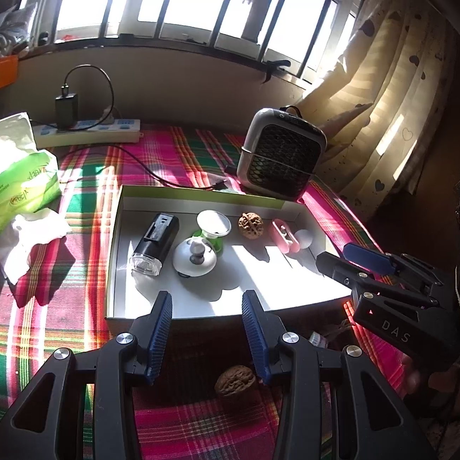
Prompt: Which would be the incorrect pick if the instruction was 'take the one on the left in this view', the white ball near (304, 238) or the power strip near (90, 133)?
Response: the white ball

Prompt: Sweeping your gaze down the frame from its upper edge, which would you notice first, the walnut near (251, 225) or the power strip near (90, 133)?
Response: the power strip

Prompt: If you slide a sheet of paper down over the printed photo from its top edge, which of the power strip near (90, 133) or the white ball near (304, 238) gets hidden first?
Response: the power strip

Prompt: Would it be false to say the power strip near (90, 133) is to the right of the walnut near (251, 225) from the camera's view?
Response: yes

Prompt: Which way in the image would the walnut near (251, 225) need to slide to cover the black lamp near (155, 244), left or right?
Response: left

